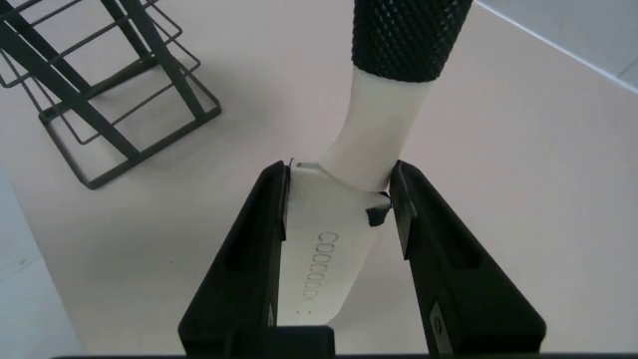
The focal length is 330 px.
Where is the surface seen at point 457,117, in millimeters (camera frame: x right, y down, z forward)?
(126, -55, 292)

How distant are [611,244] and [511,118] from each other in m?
0.123

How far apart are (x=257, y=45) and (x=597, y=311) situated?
0.358 metres

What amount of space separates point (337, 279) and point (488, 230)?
160 mm

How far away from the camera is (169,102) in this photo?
0.303 m

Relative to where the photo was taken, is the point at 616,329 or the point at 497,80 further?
the point at 497,80

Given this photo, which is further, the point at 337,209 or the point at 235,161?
the point at 235,161

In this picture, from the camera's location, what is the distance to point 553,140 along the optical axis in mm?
281

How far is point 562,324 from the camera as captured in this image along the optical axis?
8.61 inches

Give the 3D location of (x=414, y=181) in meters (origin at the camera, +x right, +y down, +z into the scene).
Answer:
(0.032, 0.001, 0.106)

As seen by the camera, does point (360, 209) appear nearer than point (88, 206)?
Yes

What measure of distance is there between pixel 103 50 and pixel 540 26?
1.506ft

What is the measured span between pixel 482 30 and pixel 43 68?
38.8 centimetres

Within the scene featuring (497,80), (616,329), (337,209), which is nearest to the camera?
(337,209)

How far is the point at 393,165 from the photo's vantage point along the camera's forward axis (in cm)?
11.4

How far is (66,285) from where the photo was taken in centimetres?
23.4

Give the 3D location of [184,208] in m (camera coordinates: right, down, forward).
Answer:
(-0.104, 0.024, 0.257)

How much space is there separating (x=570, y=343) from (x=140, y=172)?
34.0 cm

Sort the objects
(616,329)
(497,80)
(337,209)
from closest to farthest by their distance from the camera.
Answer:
(337,209), (616,329), (497,80)

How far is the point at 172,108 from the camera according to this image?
0.985 feet

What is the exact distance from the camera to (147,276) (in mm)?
235

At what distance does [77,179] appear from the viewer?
10.67 inches

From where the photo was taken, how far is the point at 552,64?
31.8cm
